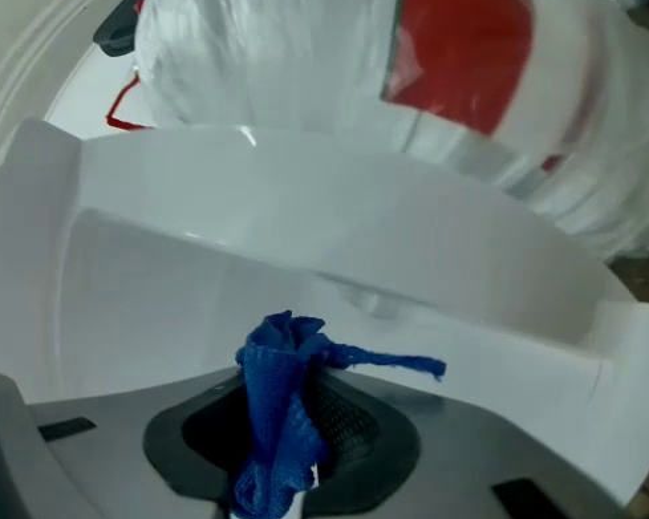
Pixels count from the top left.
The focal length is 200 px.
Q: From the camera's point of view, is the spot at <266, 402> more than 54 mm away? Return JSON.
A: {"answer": true}
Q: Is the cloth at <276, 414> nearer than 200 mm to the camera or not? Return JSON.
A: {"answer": true}
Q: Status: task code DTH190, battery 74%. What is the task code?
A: DTH190
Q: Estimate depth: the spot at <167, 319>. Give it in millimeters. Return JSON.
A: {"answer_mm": 193}
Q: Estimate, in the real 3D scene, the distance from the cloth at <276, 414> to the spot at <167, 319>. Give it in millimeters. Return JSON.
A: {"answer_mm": 211}
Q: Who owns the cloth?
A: Can't tell from the photo.
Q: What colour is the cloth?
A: The cloth is blue.
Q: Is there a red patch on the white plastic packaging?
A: Yes, there is a red patch on the white plastic.
